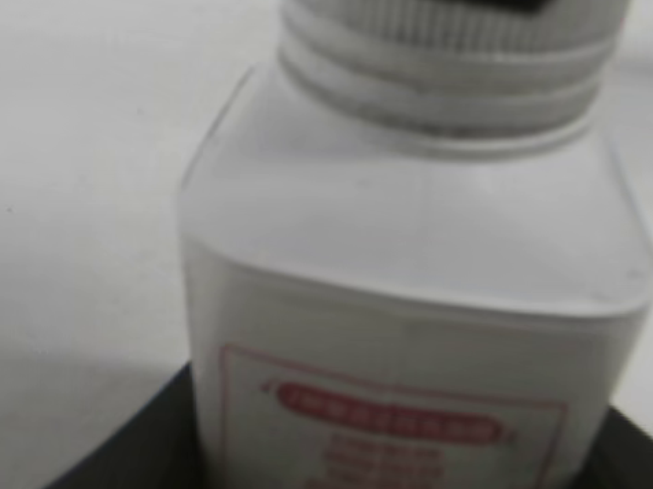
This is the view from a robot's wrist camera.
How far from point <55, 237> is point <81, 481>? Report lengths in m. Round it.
roughly 0.15 m
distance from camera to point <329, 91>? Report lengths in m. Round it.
roughly 0.30 m
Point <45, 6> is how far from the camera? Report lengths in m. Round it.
roughly 0.35 m
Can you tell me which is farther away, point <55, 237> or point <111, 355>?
point <55, 237>
